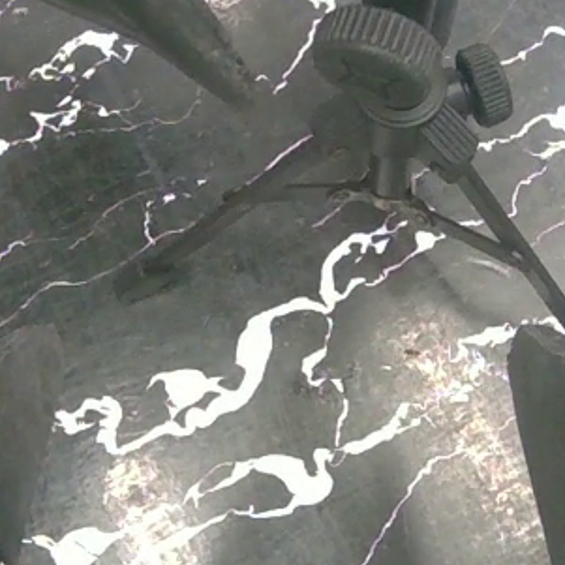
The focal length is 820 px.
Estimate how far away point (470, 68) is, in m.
0.21
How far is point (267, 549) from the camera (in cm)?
26.0
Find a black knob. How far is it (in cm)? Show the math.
Location: (477, 62)
Edge pixels: (472, 46), (498, 122)
Size in the image = √((498 - 472)² + (122 - 46)²) = 80 px
Actual size ≈ 2.1 cm
Depth = focal length × actual size / size in the image = 820 × 2.1 / 80 = 21.5 cm
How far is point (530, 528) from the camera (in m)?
0.26
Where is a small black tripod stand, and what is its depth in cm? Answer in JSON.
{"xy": [406, 104], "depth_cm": 19.2}
